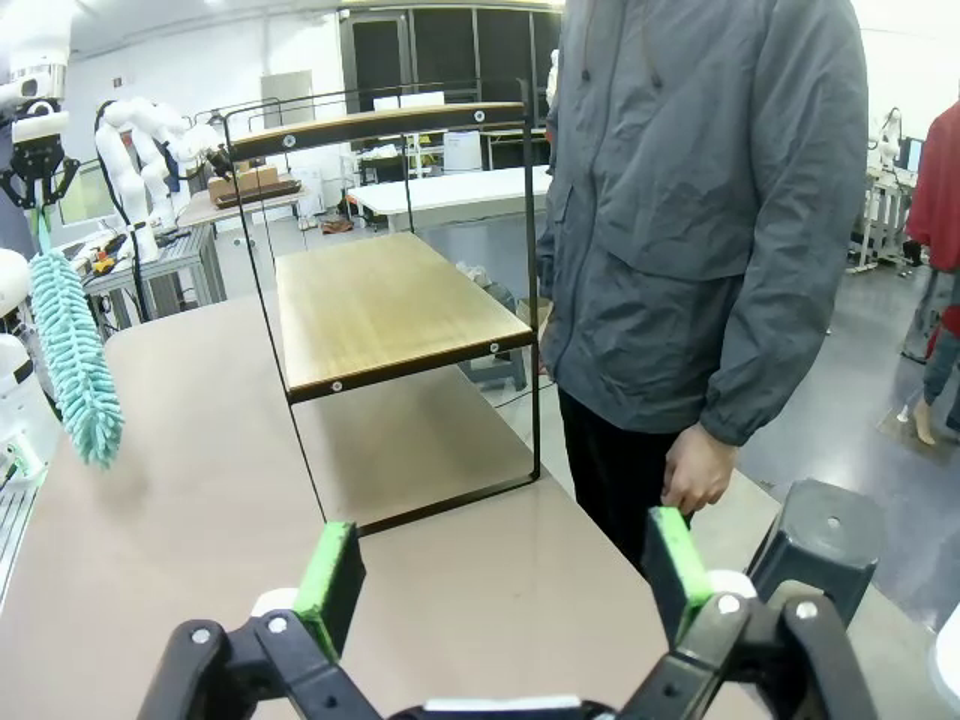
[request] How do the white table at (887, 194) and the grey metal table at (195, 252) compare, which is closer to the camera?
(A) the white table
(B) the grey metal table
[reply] (B)
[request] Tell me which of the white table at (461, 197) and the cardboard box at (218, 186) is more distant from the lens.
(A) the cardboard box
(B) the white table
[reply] (A)
